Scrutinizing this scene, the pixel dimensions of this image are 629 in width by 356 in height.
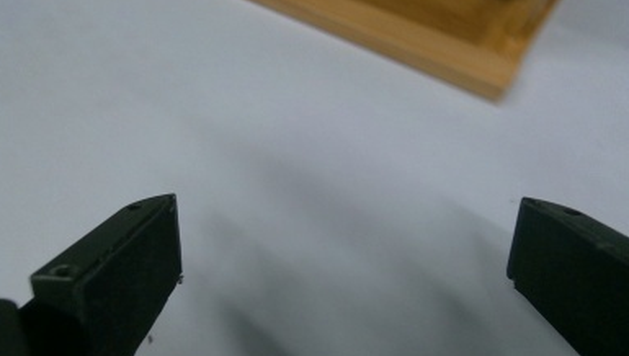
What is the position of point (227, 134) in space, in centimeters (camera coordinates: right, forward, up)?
(-3.8, 15.4, 1.9)

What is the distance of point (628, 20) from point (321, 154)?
0.178m

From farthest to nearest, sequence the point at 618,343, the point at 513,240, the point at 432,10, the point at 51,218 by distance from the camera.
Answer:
1. the point at 432,10
2. the point at 51,218
3. the point at 513,240
4. the point at 618,343

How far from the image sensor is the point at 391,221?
0.135 m

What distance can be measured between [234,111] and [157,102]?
37mm

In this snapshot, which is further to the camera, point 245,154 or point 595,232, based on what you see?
point 245,154

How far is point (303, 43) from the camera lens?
0.184 m

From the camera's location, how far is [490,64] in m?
0.159

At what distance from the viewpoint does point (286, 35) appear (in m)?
0.188

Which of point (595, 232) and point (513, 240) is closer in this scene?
point (595, 232)

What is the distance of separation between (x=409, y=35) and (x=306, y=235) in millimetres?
110

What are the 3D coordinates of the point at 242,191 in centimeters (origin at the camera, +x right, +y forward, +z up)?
(-2.8, 14.0, -0.5)

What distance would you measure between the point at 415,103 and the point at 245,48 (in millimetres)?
90

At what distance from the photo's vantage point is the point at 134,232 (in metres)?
0.068

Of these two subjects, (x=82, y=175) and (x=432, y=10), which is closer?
(x=82, y=175)

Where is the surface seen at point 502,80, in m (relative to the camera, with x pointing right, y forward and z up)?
(0.082, 0.155, 0.042)

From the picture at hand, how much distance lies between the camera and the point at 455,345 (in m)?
0.113

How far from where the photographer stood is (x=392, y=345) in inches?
4.49

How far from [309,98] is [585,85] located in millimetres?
127

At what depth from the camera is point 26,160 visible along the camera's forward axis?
147 mm

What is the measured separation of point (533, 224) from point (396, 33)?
0.121 meters

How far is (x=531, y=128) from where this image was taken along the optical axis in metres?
0.154

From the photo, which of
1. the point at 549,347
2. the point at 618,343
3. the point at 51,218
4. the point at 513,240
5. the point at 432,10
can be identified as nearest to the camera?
the point at 618,343
